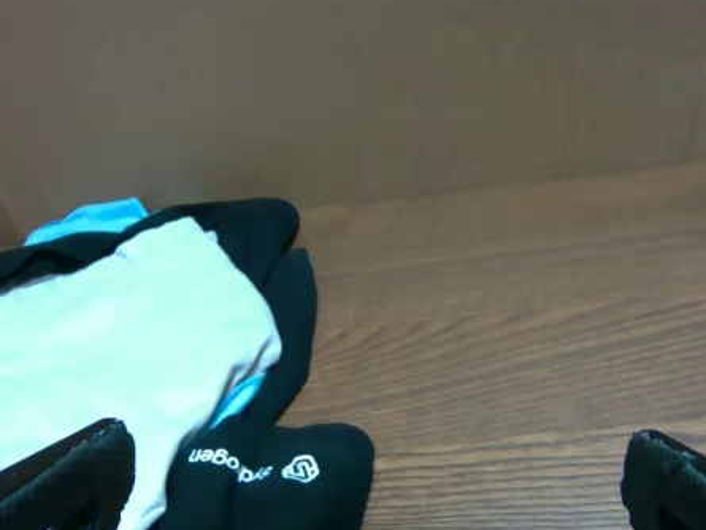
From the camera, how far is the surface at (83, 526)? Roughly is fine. about 9 cm
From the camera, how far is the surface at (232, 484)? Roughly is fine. about 26 cm
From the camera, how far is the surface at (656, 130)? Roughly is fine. about 56 cm
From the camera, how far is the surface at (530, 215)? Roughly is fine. about 52 cm
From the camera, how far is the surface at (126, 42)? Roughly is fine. about 53 cm
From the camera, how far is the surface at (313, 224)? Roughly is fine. about 59 cm
